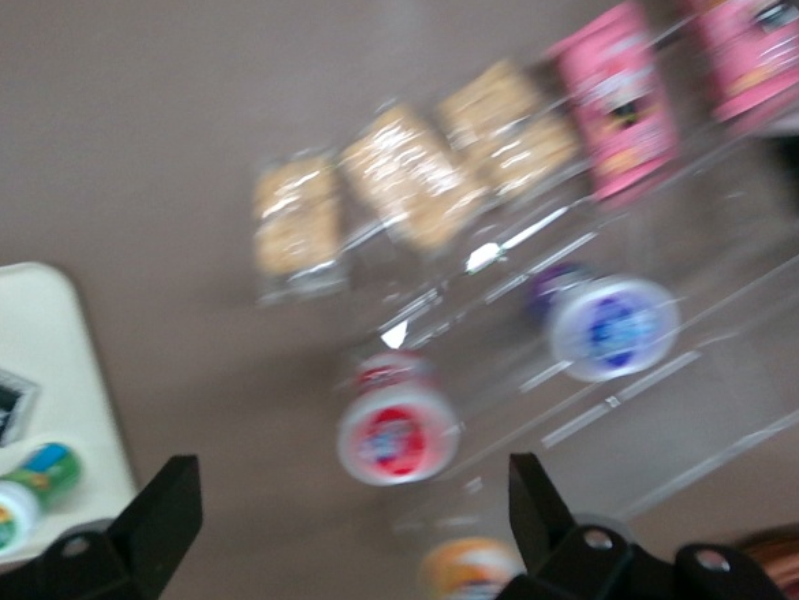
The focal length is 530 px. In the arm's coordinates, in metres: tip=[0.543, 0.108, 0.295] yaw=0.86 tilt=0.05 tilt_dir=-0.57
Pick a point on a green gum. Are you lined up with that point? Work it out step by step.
Green gum: pixel (12, 503)
Going straight down, the gripper lands at: (380, 279)
Error right in the image ≈ -0.282 m
Error up in the image ≈ -0.152 m
Image right, in the arm's axes = (cos(yaw), sin(yaw)) = (cos(0.86), sin(0.86)) = (0.652, 0.758)
Image up, in the arm's axes = (-sin(yaw), cos(yaw)) = (-0.758, 0.652)
Move = error right × image right + error up × image up = -0.282 × (0.652, 0.758) + (-0.152) × (-0.758, 0.652) = (-0.069, -0.313) m
New position = tip + move = (0.543, 0.108) + (-0.069, -0.313) = (0.474, -0.205) m
Length of the move = √((-0.069)² + (-0.313)²) = 0.321 m
Lined up (within 0.02 m)? 0.321 ≥ 0.02, so no
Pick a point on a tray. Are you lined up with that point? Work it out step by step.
Tray: pixel (32, 346)
Going straight down, the gripper lands at: (380, 279)
Error right in the image ≈ -0.308 m
Error up in the image ≈ -0.051 m
Image right, in the arm's axes = (cos(yaw), sin(yaw)) = (cos(0.86), sin(0.86)) = (0.652, 0.758)
Image up, in the arm's axes = (-sin(yaw), cos(yaw)) = (-0.758, 0.652)
Move = error right × image right + error up × image up = -0.308 × (0.652, 0.758) + (-0.051) × (-0.758, 0.652) = (-0.162, -0.267) m
New position = tip + move = (0.543, 0.108) + (-0.162, -0.267) = (0.381, -0.159) m
Length of the move = √((-0.162)² + (-0.267)²) = 0.312 m
Lined up (within 0.02 m)? 0.312 ≥ 0.02, so no
